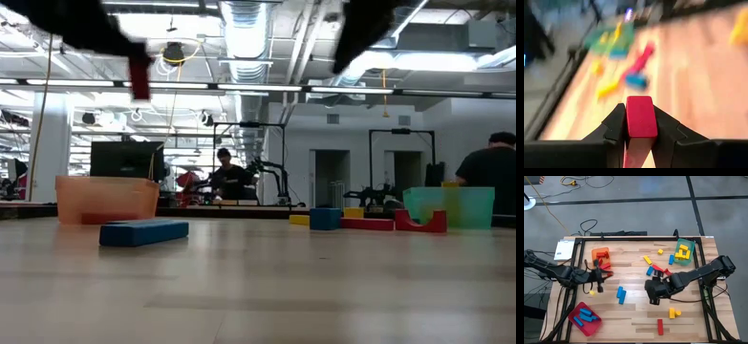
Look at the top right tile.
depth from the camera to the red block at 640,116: 3.1 in.
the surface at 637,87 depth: 16.5 in.
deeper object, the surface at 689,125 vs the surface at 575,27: The surface at 575,27.
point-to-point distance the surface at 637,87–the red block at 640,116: 13.3 in.
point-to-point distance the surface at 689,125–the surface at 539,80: 108.6 in.
